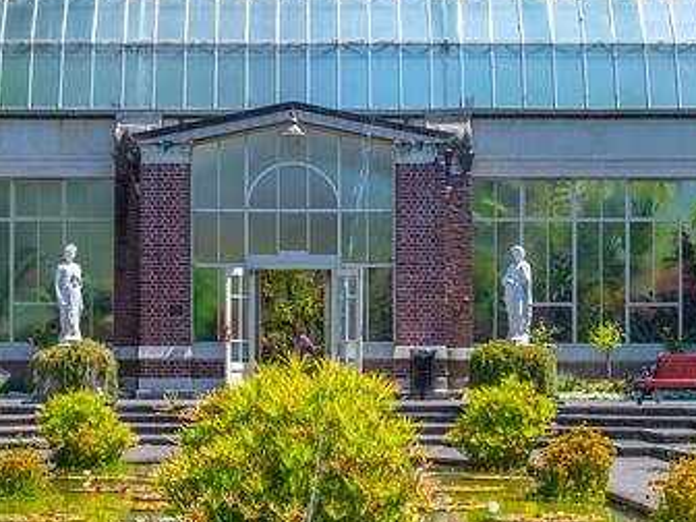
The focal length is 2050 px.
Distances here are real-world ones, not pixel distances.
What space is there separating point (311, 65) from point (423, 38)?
224cm

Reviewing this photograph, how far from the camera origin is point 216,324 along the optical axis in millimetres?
36811

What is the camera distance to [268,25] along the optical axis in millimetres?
40187

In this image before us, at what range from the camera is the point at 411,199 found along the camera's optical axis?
1457 inches

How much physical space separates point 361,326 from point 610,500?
18682mm

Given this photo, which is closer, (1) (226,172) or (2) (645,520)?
(2) (645,520)

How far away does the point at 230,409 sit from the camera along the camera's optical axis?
11749 millimetres

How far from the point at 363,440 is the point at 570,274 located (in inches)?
1102

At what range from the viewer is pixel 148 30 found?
131 ft

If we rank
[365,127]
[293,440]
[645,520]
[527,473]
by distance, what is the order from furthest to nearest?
[365,127] → [527,473] → [645,520] → [293,440]

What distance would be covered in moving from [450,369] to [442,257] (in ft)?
6.73

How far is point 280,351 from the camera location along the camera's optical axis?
39.7 m

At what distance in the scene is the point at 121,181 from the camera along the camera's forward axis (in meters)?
38.1

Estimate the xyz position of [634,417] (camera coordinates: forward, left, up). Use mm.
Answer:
(29471, -4090, -2230)

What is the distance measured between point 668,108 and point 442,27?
15.2 ft

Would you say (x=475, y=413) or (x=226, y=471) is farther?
(x=475, y=413)

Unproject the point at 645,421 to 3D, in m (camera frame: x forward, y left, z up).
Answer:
(29.05, -4.18, -2.26)

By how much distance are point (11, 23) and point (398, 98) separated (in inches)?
304

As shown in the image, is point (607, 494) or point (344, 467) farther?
point (607, 494)

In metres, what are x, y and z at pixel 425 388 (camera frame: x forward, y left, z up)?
(34.59, -1.30, -2.14)

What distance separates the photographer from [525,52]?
130ft

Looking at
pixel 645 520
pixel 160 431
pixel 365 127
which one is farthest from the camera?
pixel 365 127

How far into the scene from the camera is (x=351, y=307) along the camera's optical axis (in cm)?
3697
